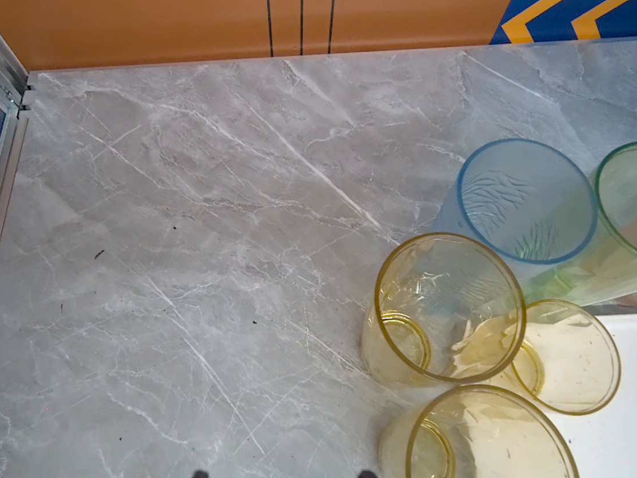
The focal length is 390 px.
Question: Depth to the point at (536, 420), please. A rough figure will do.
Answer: 20 cm.

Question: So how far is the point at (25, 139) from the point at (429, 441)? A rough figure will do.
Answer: 51 cm.

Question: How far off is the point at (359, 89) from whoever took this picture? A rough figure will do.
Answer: 47 cm.

